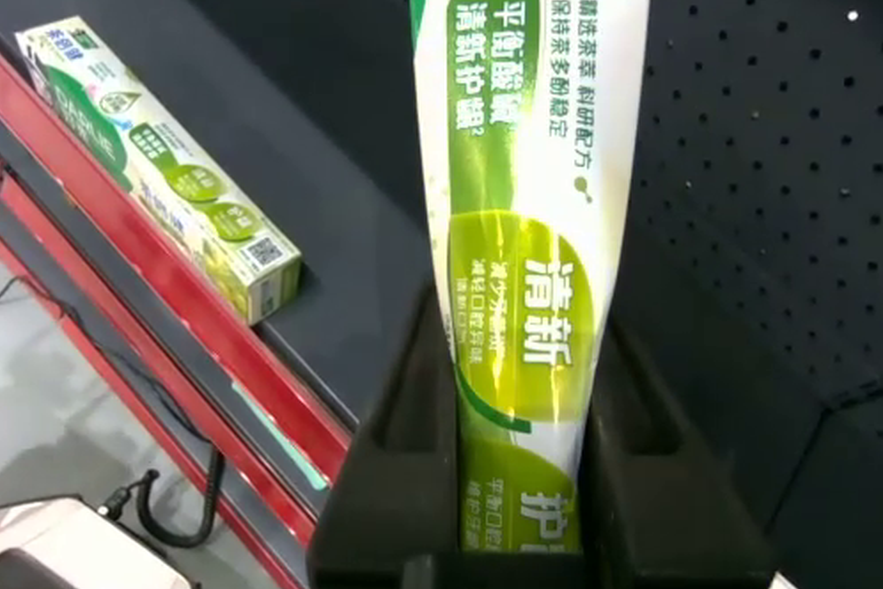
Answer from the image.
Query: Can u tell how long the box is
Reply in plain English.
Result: 227 mm, roughly.
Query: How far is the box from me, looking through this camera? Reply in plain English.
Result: About 334 mm.
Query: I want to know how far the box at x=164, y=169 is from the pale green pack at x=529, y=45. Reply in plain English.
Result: It comes to 317 mm.
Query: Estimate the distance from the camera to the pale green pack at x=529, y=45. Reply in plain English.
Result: Maybe 74 mm.
